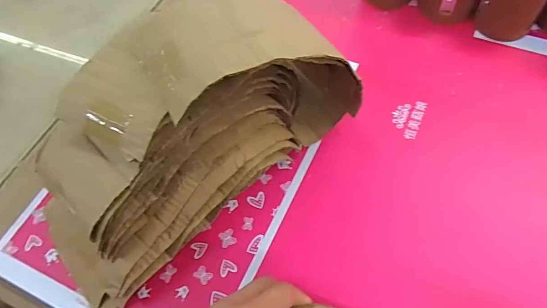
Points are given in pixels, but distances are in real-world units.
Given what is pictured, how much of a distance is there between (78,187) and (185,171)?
0.302 ft

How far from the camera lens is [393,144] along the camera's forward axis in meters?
0.42

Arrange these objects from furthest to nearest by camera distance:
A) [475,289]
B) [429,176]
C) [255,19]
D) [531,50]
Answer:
[531,50], [429,176], [475,289], [255,19]

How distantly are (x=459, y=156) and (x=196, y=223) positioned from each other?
1.002ft

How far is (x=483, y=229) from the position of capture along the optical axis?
368 millimetres

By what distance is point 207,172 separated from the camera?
35.3 cm

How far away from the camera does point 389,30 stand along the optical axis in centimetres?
50.1

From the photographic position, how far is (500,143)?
0.40 meters

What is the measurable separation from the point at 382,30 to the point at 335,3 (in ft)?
0.29

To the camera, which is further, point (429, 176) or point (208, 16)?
point (429, 176)

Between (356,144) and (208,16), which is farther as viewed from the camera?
(356,144)

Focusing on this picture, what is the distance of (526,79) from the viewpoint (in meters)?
0.43

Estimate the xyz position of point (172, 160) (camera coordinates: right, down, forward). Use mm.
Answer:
(-91, 6, 334)

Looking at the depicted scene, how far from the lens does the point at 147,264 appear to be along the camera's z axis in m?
0.35

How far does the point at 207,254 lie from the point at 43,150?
189 millimetres

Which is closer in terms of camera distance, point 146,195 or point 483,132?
point 146,195

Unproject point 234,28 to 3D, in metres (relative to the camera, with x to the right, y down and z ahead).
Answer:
(-0.032, -0.106, 0.308)

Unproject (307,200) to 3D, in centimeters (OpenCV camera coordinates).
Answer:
(4.0, 5.4, 40.4)

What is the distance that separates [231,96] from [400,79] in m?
0.25

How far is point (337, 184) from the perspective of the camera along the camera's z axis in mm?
410

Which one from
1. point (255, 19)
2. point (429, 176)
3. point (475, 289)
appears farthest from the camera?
point (429, 176)

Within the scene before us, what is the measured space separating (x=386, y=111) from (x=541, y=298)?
25.9 centimetres

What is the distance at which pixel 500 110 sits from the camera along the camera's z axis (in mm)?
416
